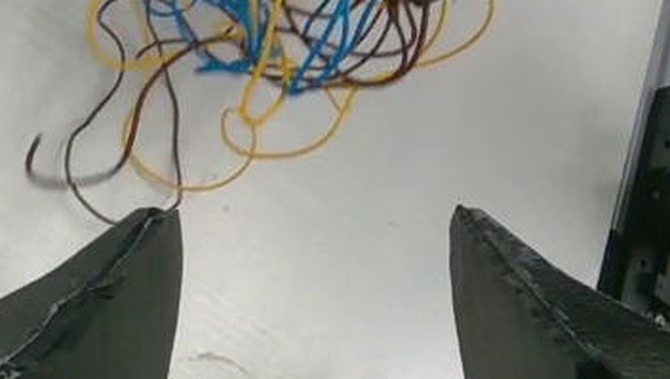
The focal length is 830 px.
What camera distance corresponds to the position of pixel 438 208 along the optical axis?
0.49 meters

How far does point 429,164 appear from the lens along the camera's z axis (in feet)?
1.60

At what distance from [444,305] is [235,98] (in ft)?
0.56

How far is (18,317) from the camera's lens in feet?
0.30

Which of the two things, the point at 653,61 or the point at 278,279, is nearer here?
the point at 278,279

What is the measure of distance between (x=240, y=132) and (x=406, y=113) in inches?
4.38

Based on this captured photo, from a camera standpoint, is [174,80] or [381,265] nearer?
[174,80]

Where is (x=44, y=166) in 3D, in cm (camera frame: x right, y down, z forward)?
(-12.9, -1.0, 36.2)

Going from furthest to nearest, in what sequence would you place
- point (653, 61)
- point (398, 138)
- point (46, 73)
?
point (653, 61) > point (398, 138) > point (46, 73)

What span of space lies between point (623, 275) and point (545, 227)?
0.08 meters

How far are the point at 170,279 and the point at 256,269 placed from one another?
277mm

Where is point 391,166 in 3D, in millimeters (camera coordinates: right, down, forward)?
(32, -13, 472)

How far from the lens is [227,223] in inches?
16.14

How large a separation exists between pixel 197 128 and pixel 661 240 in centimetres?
35.4

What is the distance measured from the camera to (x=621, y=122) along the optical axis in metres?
0.60

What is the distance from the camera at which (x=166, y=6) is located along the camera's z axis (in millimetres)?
406

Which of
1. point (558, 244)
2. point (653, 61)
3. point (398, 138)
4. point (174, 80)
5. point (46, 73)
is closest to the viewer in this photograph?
point (46, 73)

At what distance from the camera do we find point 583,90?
0.58 m

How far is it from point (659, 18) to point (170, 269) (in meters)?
0.61

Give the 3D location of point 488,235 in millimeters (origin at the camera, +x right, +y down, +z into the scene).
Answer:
(23, 7, 125)

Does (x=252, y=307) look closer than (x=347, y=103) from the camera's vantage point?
Yes

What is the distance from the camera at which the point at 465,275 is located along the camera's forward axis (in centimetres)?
13.3

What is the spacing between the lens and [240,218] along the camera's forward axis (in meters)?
0.41
